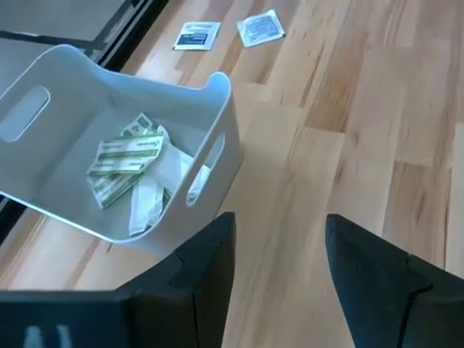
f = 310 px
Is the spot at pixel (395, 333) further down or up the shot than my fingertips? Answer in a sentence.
In the shot, the spot at pixel (395, 333) appears further down.

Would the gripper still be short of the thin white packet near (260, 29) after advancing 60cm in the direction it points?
no

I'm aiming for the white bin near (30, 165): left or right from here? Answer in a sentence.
Compared with the jaws, the white bin is off to the left.

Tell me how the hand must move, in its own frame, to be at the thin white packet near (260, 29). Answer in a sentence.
The fingertips will meet the thin white packet near (260, 29) after a gripper-frame move of 0.8cm to the left, 9.4cm up and 31.2cm forward.

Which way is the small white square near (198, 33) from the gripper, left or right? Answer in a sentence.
Compared with the jaws, the small white square near (198, 33) is off to the left.

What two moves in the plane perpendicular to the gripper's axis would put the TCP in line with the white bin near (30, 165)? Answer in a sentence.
In the tool frame, pointing the fingers straight at the white bin near (30, 165) calls for a shift of 22.3cm to the left and 3.4cm down.

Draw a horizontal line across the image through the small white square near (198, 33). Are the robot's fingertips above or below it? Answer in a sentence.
In the image, the robot's fingertips are below the small white square near (198, 33).

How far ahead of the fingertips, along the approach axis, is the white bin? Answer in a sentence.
Depth-wise, along the approach, the white bin lies in front of the fingers by 17.9cm.

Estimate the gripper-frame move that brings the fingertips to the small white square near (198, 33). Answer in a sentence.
In the end effector's own frame, reaching the small white square near (198, 33) takes a move of 8.4cm to the left, 9.1cm up and 32.7cm forward.

